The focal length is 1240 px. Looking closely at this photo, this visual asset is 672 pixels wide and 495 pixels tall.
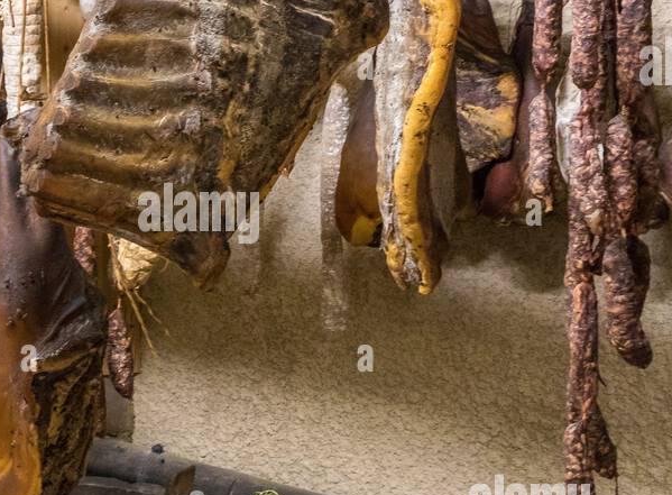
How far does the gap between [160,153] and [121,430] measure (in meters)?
3.38

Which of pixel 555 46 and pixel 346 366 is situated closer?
pixel 555 46

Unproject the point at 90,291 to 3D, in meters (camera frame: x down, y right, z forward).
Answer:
(0.07, -0.41, 2.02)

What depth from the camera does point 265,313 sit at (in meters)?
4.38

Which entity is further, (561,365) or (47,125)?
(561,365)

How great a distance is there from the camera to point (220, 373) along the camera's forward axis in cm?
452

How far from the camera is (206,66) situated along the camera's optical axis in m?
1.63

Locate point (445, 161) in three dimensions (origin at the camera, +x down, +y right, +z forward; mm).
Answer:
(-164, 206, 2394)

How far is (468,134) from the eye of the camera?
10.2ft

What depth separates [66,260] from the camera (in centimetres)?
197

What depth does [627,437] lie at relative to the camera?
3.44 m

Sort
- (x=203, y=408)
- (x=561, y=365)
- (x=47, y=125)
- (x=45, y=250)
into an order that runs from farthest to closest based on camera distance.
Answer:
(x=203, y=408) > (x=561, y=365) > (x=45, y=250) > (x=47, y=125)

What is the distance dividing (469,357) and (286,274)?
2.63 feet

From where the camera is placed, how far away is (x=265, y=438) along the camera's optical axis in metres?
4.38

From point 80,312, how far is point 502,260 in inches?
75.9

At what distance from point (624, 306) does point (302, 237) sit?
2086 millimetres

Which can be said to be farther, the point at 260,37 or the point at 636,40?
the point at 636,40

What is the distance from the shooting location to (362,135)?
3.00 metres

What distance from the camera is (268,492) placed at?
380 centimetres

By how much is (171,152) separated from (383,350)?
8.13 feet

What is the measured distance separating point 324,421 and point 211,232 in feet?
8.52

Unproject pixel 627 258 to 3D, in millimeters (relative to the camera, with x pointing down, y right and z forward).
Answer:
(21, 516, 2280)

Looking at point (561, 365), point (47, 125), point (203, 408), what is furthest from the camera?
point (203, 408)
